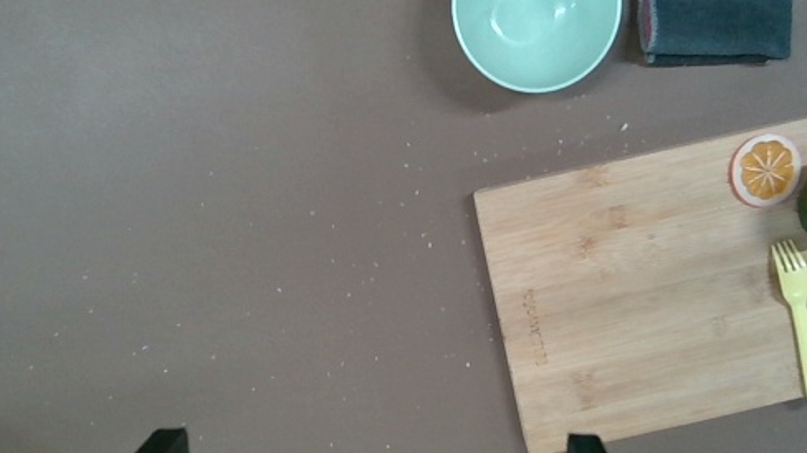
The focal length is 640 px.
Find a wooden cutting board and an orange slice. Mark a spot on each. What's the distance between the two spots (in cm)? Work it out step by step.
Wooden cutting board: at (644, 313), depth: about 53.1 cm
Orange slice: at (764, 167), depth: about 50.8 cm
Offset in the image plane: about 14.9 cm
Depth offset = 53.1 - 50.8 = 2.3 cm
Straight-line distance = sqrt(offset in the image plane^2 + depth offset^2) = sqrt(14.9^2 + 2.3^2) = 15.1 cm
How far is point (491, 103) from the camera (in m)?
0.51
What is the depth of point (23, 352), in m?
0.54
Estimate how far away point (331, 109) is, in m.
0.51
